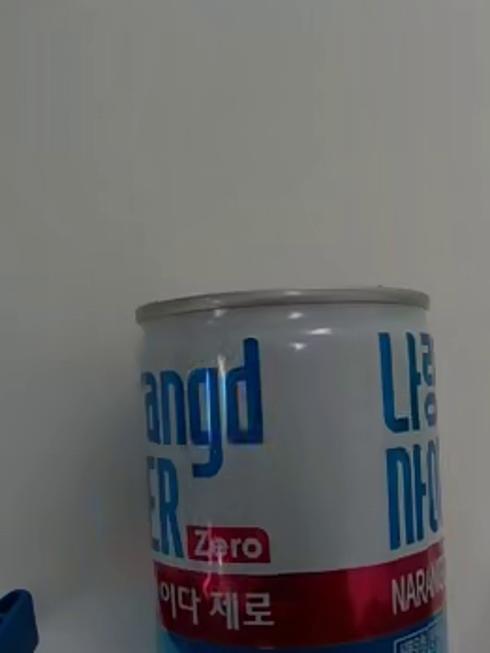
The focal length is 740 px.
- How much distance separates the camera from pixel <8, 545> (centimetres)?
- About 14.5 centimetres.
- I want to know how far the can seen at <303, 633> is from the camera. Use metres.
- About 0.108 metres.
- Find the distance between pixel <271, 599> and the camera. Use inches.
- About 4.3 inches.
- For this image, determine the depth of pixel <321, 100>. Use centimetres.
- About 16.9 centimetres.
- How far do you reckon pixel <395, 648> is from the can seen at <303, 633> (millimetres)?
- About 16 millimetres.
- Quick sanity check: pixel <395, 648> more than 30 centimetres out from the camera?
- No.
